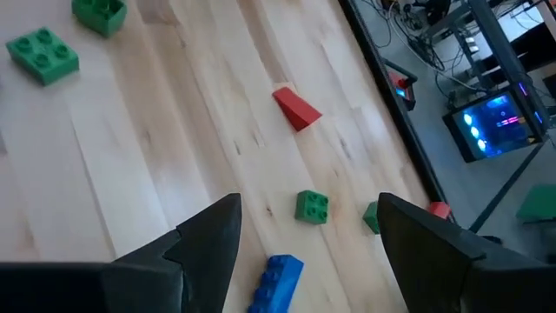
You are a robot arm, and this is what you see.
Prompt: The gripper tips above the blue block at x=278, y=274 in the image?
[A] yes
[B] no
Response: [A]

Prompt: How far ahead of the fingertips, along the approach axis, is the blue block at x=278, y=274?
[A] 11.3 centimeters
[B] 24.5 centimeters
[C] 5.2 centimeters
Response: [A]

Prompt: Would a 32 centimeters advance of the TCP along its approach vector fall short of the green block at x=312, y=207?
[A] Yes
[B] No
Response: [B]

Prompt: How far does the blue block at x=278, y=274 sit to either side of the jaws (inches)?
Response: Left by 0.5 inches.

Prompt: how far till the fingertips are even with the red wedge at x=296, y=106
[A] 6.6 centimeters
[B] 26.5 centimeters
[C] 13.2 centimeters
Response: [B]

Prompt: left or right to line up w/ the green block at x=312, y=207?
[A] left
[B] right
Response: [B]

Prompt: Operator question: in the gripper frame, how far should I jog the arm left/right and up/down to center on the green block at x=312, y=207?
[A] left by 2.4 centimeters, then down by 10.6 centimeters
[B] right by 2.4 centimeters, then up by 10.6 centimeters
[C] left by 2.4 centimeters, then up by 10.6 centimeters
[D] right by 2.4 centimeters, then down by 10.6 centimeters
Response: [D]

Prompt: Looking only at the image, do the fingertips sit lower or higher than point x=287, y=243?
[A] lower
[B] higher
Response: [B]

